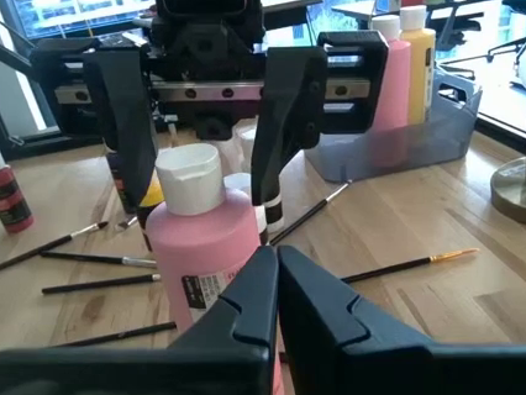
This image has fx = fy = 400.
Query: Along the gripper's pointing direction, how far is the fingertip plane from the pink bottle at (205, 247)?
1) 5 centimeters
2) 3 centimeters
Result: 1)
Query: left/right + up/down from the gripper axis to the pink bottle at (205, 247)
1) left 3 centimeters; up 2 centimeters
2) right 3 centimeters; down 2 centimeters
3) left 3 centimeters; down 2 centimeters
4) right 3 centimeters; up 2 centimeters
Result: 3)
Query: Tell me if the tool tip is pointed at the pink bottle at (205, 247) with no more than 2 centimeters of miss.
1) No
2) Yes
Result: 1)
